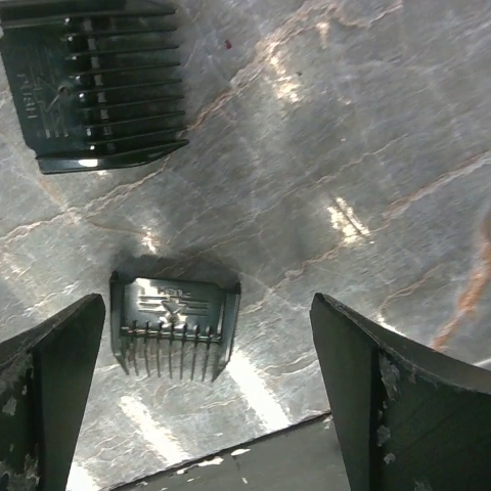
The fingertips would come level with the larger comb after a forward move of 3 centimeters.
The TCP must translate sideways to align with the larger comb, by 3 centimeters to the left.
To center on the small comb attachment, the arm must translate left.
